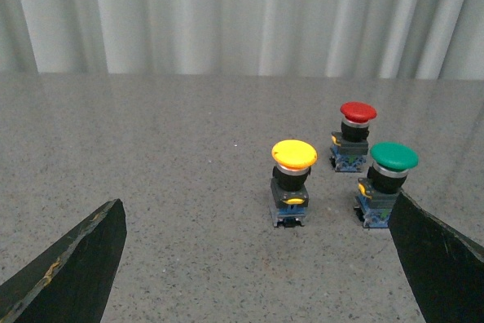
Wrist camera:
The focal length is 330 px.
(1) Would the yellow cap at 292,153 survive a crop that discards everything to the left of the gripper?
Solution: Yes.
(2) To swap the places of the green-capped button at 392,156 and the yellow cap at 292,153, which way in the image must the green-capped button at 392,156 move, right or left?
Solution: Left.
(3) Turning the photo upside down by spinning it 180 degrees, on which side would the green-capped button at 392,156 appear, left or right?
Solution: Left.
